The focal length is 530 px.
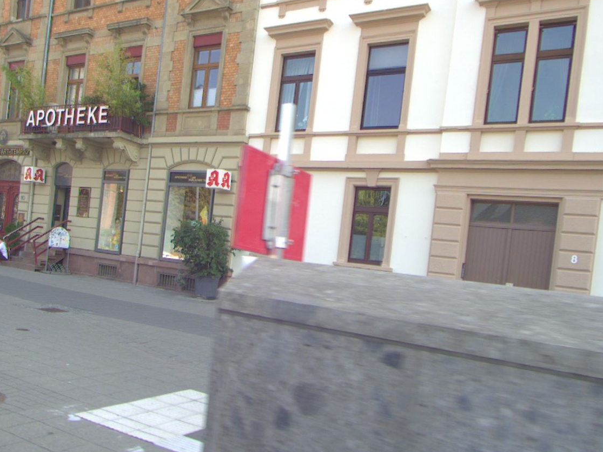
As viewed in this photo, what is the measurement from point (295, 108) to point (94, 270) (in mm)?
17095

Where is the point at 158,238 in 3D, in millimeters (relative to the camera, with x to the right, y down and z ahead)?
(-4503, 391, 16502)

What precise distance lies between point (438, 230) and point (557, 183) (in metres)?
2.55

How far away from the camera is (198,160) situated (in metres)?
16.1

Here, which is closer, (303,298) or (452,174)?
(303,298)

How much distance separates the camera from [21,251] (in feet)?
64.6

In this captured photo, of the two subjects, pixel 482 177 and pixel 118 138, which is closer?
pixel 482 177

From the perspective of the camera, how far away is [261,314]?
12946 millimetres

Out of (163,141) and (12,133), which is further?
(12,133)

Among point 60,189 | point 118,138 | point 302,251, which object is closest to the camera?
point 302,251

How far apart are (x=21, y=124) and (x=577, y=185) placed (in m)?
18.9

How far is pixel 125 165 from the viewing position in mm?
17643

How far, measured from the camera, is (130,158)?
17063mm

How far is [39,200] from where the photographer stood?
19.5 m

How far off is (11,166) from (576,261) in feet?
65.2

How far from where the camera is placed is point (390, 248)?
1320cm

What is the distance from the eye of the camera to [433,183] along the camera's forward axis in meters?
12.9

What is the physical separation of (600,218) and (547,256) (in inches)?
48.0

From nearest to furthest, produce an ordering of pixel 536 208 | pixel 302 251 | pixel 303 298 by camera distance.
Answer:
1. pixel 303 298
2. pixel 302 251
3. pixel 536 208

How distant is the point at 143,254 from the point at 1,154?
8.60 meters

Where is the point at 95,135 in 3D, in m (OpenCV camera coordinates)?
(-6.55, -2.75, 16.91)

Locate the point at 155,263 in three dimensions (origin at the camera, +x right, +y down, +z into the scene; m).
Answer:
(-4.56, 1.11, 16.33)

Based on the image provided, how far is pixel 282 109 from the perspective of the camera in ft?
7.86
